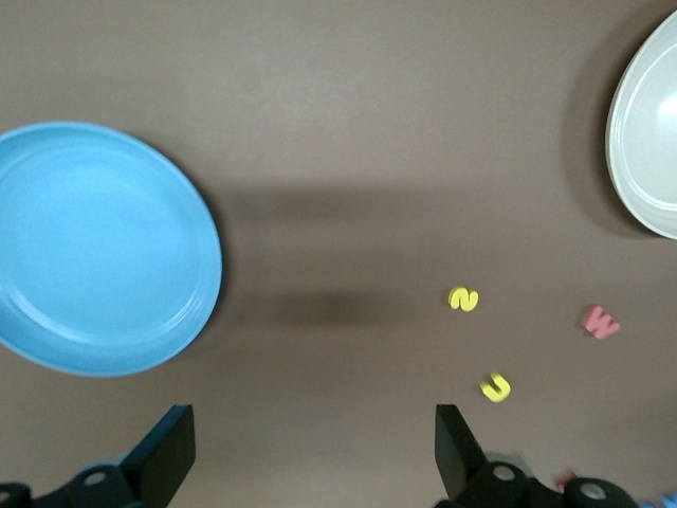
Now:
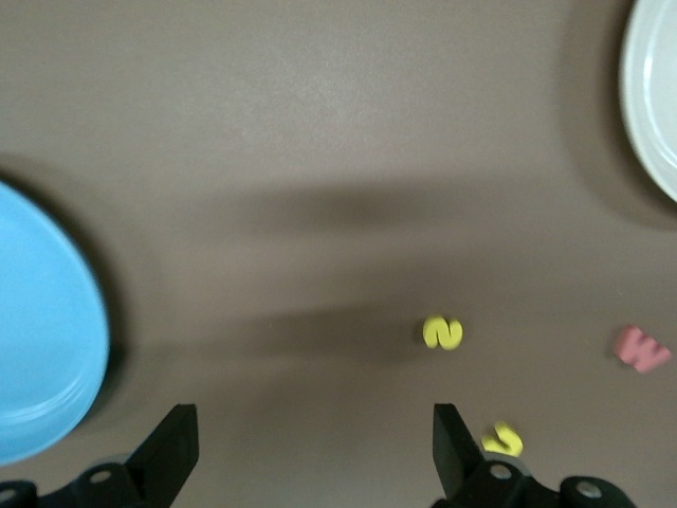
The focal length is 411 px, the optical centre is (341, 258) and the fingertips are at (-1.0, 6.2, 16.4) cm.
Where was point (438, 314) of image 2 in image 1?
[461, 285]
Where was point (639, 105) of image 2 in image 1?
[617, 149]
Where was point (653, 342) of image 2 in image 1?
[609, 317]
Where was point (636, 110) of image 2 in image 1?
[614, 152]
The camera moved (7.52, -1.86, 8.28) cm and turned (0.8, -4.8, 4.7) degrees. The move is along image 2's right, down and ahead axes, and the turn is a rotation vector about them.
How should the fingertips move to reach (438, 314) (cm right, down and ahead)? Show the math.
Match in image 1: (461, 285)
Lens distortion: small
Corrected for the turn = (461, 285) rotated by (-0.8, 4.8, -4.7) degrees = (502, 280)
Parallax in x = 502 − 438 = 64 px
Pixels from centre = 502 − 341 = 161 px
Depth = (focal length × move right − pixels from centre × move ahead) / parallax = (411 × 7.52 − 161 × 8.28) / 64 = (3090.72 − 1333.08) / 64 = 1757.64 / 64 = 27.5 cm
Right of the camera = (x − centre x) × depth / focal length = (438 − 341) × 27.5 / 411 = 6.5 cm
Down from the camera = (y − centre y) × depth / focal length = (314 − 258) × 27.5 / 411 = 3.7 cm
From the fingertips = (right, down, depth) − fingertips = (6.5, 3.7, 27.5) − (-1.0, 6.2, 16.4) = (7.5, -2.5, 11.1) cm
Between the fingers? no
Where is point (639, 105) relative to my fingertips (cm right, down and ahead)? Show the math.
Match in image 1: (617, 149)
Lens distortion: small, but the point shifts too little to triangulate reliably
Depth by eye ≈ 23.1 cm
Right of the camera ≈ 16.9 cm
Down from the camera ≈ -8.7 cm
From the fingertips = (right, down, depth) − fingertips = (16.9, -8.7, 23.1) − (-1.0, 6.2, 16.4) = (17.9, -14.9, 6.7) cm
Between the fingers? no
